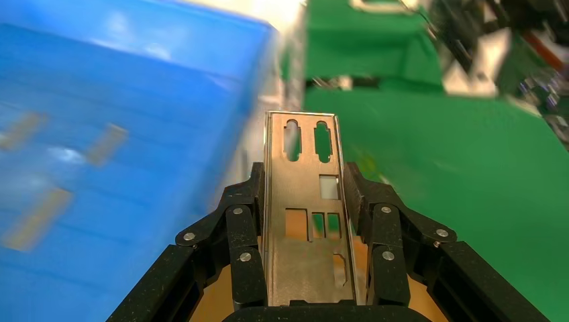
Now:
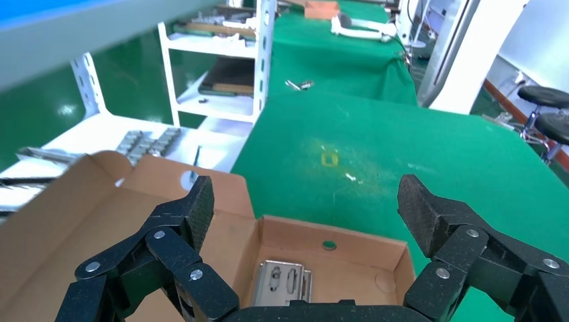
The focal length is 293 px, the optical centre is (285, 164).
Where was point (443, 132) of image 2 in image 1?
[467, 124]
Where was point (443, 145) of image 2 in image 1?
[467, 138]
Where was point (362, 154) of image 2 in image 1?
[393, 157]
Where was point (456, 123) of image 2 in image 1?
[478, 111]
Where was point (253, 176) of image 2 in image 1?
hidden
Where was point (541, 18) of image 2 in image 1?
out of view
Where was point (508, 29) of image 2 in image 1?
out of view
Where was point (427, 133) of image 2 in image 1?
[452, 126]
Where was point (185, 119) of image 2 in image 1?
hidden
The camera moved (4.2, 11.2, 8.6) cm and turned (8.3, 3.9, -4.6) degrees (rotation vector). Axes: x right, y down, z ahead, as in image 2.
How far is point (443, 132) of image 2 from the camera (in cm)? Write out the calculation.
Match in image 1: (467, 124)
Lens distortion: small
Without the rotation = (467, 124) rotated by (-8.3, -3.9, 4.6) degrees = (440, 181)
Disparity in y = 181 − 132 = 49 px
Pixels from centre = 181 − 164 = 17 px
Depth = (focal length × move down − pixels from centre × move ahead) ÷ disparity = (293 × 11.2 − 17 × 8.6) ÷ 49 = (3281.6 − 146.2) ÷ 49 = 3135.4 ÷ 49 = 64.0 cm
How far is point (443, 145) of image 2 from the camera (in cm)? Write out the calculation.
Match in image 1: (467, 138)
Lens distortion: small
Without the rotation = (467, 138) rotated by (-8.3, -3.9, 4.6) degrees = (440, 194)
Disparity in y = 194 − 145 = 49 px
Pixels from centre = 194 − 164 = 30 px
Depth = (focal length × move down − pixels from centre × move ahead) ÷ disparity = (293 × 11.2 − 30 × 8.6) ÷ 49 = (3281.6 − 258) ÷ 49 = 3023.6 ÷ 49 = 61.7 cm
